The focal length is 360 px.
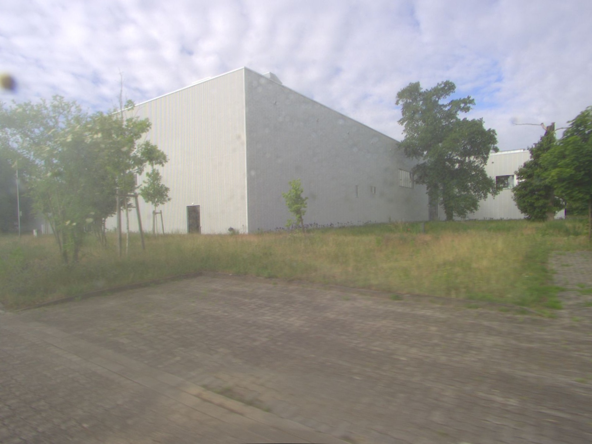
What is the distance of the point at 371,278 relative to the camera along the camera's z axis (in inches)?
312

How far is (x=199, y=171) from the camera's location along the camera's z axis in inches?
1403

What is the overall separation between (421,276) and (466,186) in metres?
56.5

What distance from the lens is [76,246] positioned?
26.9 feet

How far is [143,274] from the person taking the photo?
842 centimetres

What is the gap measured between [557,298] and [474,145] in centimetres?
5890

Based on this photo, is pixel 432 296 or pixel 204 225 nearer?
pixel 432 296

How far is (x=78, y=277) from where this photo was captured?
24.9ft

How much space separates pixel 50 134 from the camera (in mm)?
7064

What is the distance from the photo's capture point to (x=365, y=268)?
30.8 feet

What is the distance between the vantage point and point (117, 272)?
27.1 ft

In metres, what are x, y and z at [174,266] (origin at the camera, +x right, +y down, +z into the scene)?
(-3.13, 1.11, 9.20)

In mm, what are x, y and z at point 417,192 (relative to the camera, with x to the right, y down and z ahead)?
(24882, -5739, 75436)

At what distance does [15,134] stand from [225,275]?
5.45 m

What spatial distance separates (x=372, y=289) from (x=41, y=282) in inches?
258

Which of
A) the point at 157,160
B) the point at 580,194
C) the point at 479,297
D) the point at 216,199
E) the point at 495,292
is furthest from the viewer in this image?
the point at 216,199

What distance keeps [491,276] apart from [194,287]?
21.4 ft

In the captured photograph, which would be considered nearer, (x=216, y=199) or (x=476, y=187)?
(x=216, y=199)

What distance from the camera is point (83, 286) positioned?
719 cm

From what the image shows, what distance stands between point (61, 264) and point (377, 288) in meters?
6.91

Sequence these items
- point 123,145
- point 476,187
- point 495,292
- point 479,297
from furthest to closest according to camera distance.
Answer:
point 476,187, point 123,145, point 495,292, point 479,297

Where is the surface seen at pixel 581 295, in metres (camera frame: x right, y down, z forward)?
(5.08, 1.25, 6.65)

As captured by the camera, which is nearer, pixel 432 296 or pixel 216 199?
pixel 432 296
